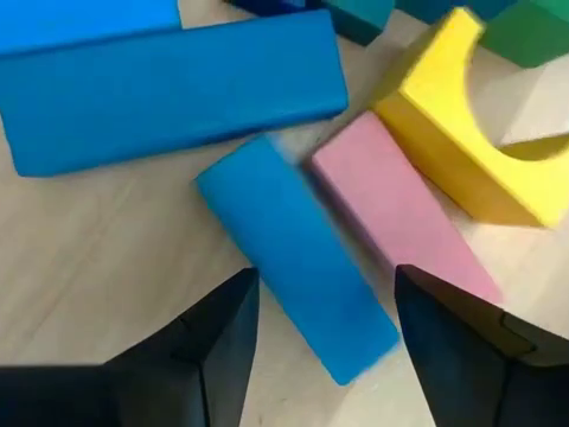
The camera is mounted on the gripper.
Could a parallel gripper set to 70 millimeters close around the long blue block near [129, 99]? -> yes
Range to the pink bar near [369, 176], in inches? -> approximately 4.3 inches
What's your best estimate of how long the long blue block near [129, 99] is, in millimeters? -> approximately 86 millimeters
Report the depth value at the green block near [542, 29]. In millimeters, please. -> approximately 111 millimeters
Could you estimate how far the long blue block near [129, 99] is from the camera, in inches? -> approximately 3.9 inches
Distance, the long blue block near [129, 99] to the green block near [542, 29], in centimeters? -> approximately 11.8 centimeters
